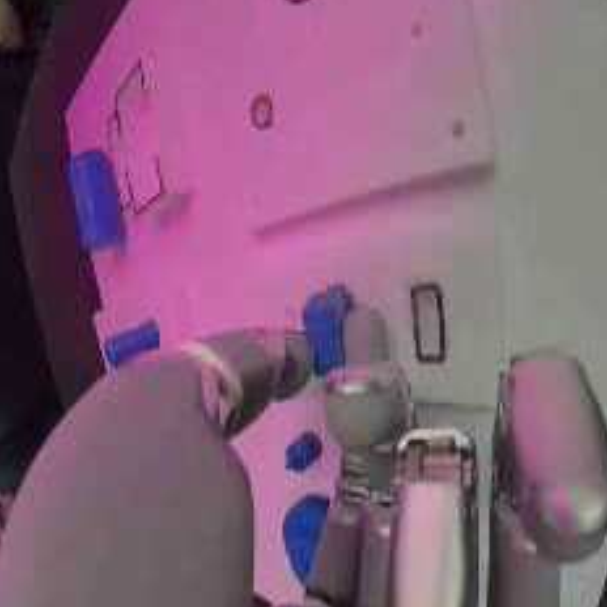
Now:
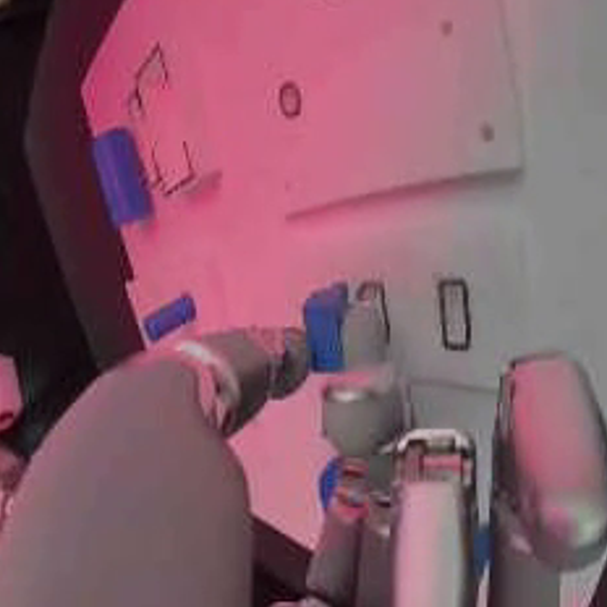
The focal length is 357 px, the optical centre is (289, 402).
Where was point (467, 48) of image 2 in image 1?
[437, 49]
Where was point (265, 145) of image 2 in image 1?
[237, 159]
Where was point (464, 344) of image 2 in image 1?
[439, 355]
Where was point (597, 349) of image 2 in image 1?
[581, 350]
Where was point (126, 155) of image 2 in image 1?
[102, 177]
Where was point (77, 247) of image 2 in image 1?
[49, 277]
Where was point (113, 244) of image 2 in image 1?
[84, 271]
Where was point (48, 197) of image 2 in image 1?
[25, 226]
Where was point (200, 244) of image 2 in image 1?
[168, 268]
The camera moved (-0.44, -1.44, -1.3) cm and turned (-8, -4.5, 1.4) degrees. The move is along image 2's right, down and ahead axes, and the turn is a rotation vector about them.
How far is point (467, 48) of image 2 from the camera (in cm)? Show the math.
Same point in image 1: (437, 49)
Lens distortion: too large to triangulate
Depth ≈ 8.4 cm
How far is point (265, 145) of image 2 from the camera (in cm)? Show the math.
Same point in image 1: (237, 159)
Lens distortion: too large to triangulate
Depth ≈ 15.8 cm
